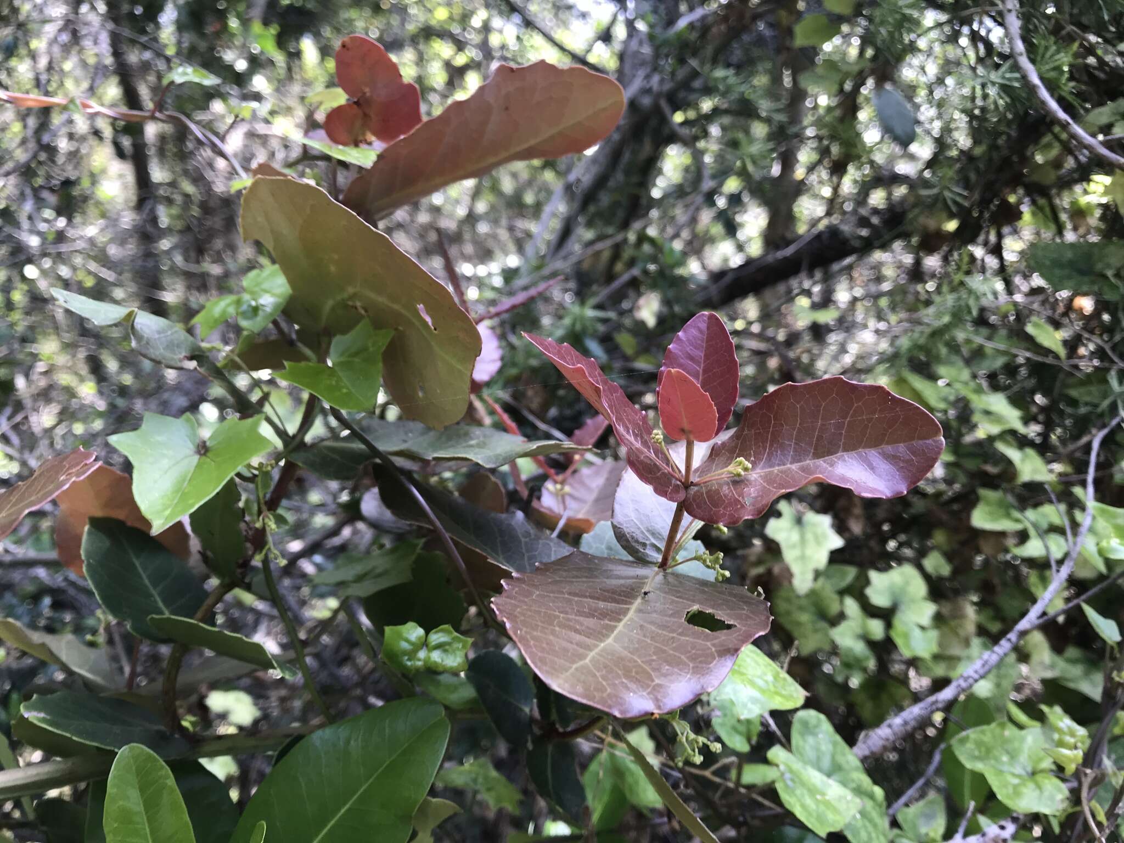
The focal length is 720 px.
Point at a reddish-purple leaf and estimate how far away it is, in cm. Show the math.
Location: (627, 632)
Edge pixels: (497, 616), (766, 629)
Size in pixels = √((766 − 497)² + (629 − 616)²) = 269 px
True size ≈ 6.4 cm
Depth = focal length × true size ÷ size in pixels = 720 × 6.4 ÷ 269 = 17.1 cm
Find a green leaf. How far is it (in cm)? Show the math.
Location: (370, 291)
Edge pixels: (253, 181), (466, 394)
Size in pixels = √((466 − 253)² + (394 − 181)²) = 301 px
True size ≈ 9.1 cm
Depth = focal length × true size ÷ size in pixels = 720 × 9.1 ÷ 301 = 21.8 cm
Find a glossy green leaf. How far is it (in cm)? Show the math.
Location: (101, 721)
Edge pixels: (24, 704), (185, 743)
Size in pixels = √((185 − 24)² + (743 − 704)²) = 166 px
True size ≈ 5.1 cm
Depth = focal length × true size ÷ size in pixels = 720 × 5.1 ÷ 166 = 22.1 cm
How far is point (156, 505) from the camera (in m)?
0.20
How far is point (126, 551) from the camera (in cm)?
25.0
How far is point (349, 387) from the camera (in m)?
0.22
